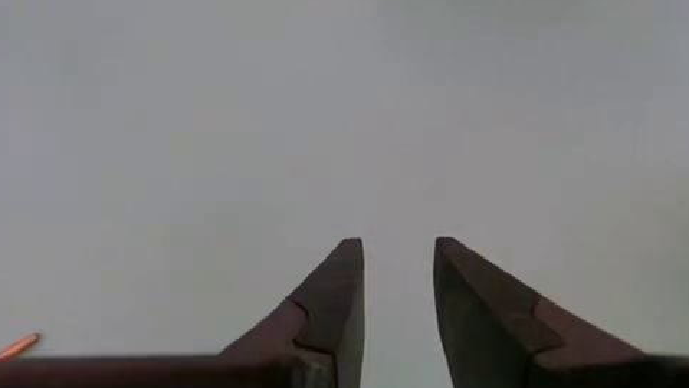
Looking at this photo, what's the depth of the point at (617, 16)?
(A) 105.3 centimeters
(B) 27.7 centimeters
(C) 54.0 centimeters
(B)
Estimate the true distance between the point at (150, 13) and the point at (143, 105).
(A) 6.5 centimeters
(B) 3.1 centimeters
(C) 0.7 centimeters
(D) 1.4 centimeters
(A)
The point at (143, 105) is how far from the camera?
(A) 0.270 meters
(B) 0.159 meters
(A)
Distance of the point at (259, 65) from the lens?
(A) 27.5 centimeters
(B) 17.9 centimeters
(A)
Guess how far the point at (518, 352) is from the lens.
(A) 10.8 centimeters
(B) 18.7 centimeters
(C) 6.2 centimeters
(C)
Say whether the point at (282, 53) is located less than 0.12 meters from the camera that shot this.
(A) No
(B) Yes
(A)
